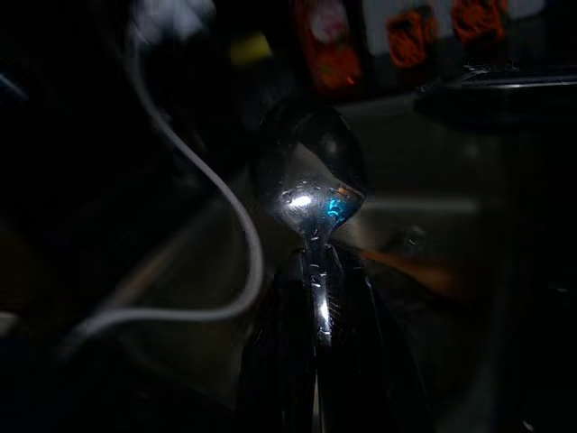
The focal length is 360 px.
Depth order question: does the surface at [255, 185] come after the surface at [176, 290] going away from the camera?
no
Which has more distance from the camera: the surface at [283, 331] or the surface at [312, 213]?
surface at [312, 213]
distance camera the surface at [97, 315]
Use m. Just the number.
0.365
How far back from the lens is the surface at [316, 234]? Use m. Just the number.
0.107
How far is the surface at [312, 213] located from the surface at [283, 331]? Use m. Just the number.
0.044
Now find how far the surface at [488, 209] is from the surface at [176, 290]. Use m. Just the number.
0.448
